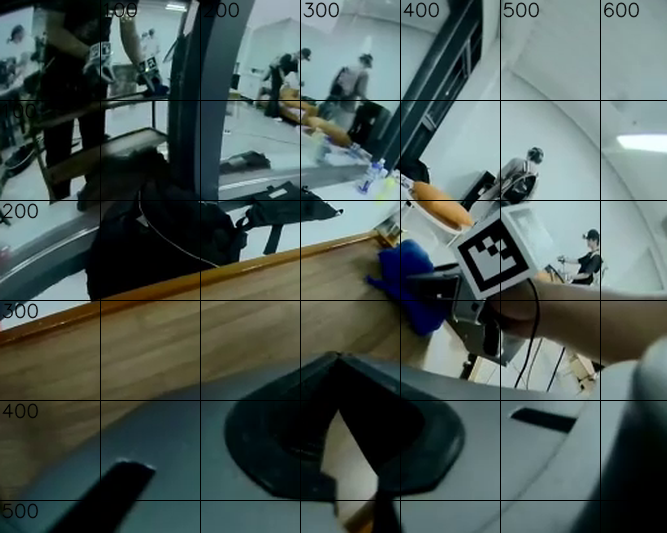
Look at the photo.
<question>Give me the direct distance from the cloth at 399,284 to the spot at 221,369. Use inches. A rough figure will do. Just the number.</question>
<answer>10</answer>
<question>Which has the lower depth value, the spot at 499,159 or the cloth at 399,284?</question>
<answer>cloth at 399,284</answer>
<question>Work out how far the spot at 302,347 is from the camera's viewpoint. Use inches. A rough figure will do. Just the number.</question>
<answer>8</answer>
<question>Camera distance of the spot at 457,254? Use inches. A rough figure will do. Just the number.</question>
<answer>7</answer>
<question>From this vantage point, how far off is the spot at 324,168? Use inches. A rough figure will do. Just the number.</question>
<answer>45</answer>
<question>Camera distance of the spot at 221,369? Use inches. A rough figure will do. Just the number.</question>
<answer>6</answer>
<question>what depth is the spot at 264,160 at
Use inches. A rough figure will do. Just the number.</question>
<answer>36</answer>
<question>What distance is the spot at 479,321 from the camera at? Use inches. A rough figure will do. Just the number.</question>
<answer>7</answer>
